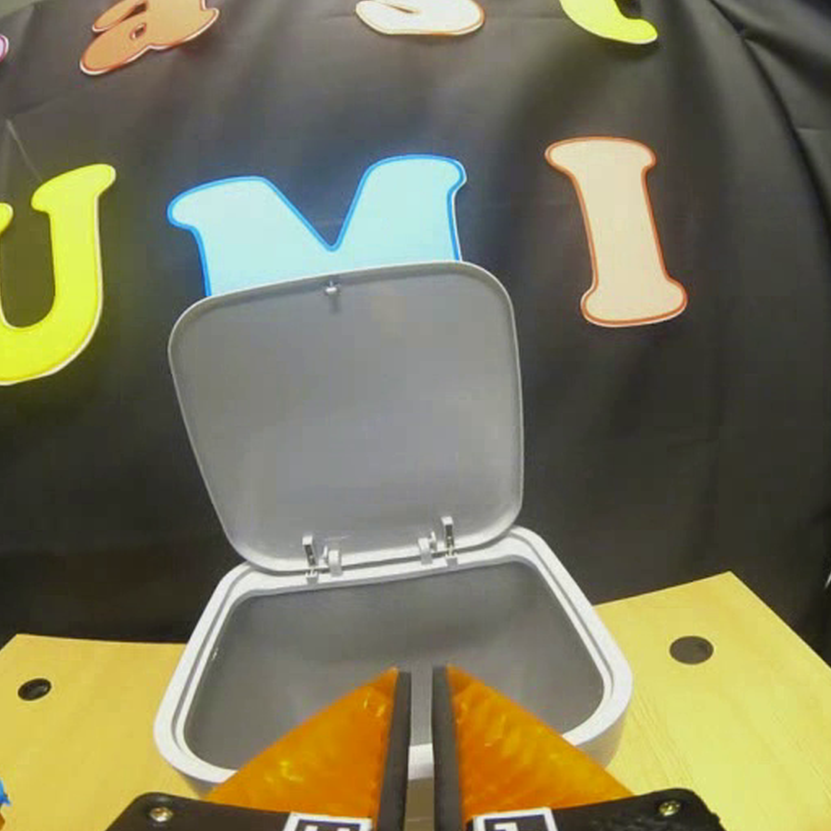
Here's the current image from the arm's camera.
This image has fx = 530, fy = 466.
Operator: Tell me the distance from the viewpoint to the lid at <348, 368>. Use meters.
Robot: It's about 0.285 meters away.
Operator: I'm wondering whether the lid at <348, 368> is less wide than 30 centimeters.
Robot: Yes
